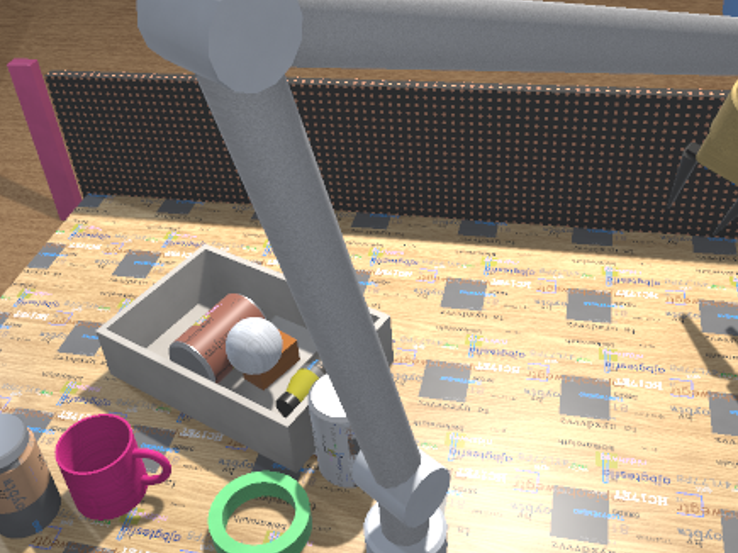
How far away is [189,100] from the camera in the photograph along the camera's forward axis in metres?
1.29

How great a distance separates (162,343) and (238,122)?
0.71 meters

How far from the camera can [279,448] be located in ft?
3.15

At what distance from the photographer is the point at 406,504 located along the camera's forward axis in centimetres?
78.0

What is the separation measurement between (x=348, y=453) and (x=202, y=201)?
2.072 feet

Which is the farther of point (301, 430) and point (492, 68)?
point (301, 430)

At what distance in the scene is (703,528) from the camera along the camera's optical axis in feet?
2.90

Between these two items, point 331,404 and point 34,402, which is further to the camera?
point 34,402

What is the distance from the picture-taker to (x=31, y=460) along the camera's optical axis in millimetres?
883

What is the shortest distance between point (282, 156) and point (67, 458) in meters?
0.58

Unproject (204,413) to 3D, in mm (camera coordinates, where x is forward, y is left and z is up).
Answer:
(1017, 191, -158)

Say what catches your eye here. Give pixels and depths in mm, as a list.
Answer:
- can (212, 338): 1041 mm
- ball (253, 345): 997 mm
- mug (114, 480): 909 mm

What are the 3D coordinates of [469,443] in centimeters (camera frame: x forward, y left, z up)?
(98.6, -11.0, -18.5)

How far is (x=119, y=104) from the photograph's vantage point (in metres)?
1.32

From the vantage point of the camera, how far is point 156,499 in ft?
3.13

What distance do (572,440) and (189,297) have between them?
0.53m

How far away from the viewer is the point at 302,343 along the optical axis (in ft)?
3.69
